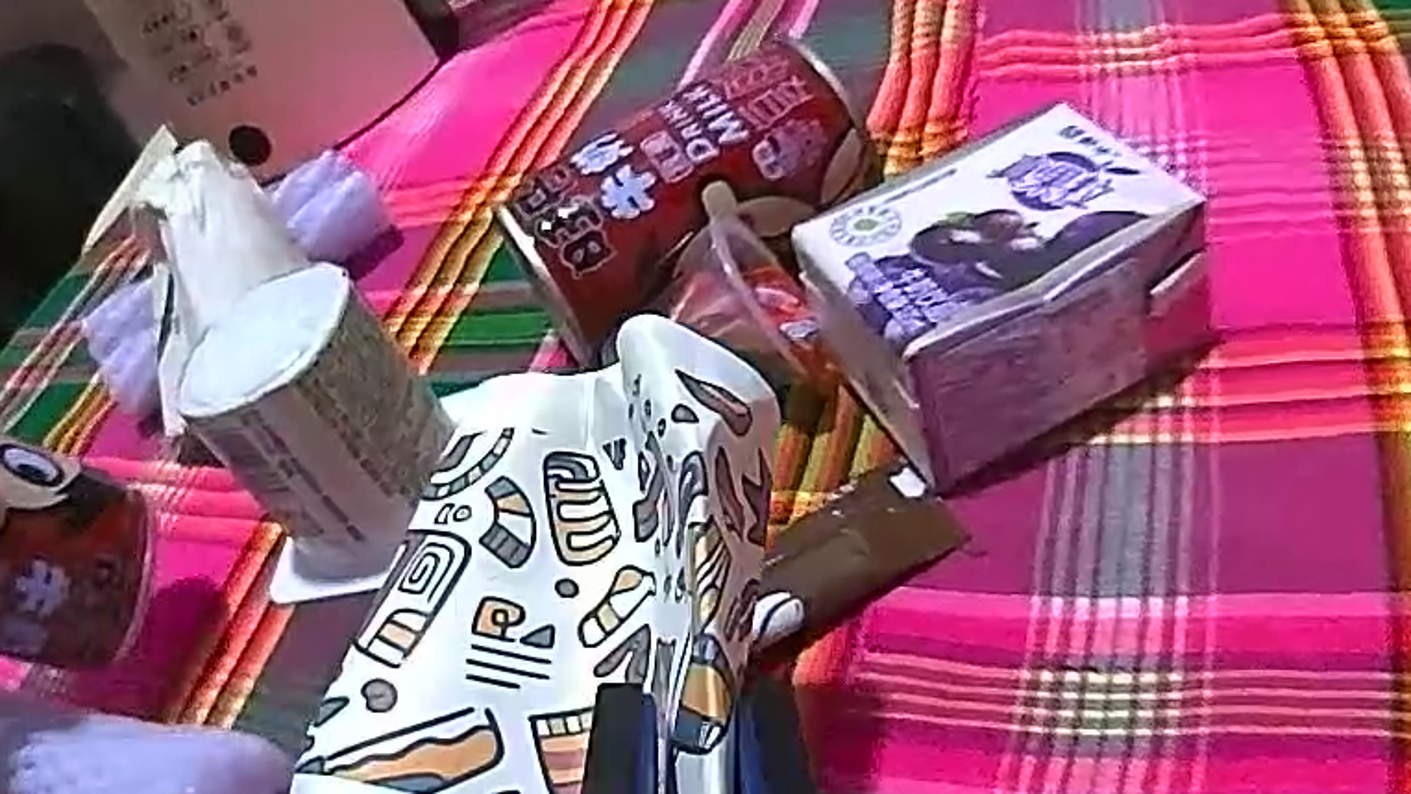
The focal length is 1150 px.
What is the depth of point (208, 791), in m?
0.20
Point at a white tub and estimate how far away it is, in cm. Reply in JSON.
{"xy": [315, 398], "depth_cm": 23.2}
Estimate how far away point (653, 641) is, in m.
0.12
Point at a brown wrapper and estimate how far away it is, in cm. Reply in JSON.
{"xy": [870, 537], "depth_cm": 21.2}
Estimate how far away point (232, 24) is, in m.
0.42
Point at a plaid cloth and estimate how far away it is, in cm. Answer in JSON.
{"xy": [1258, 509], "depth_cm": 18.8}
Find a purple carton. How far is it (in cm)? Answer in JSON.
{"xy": [999, 306], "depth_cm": 19.6}
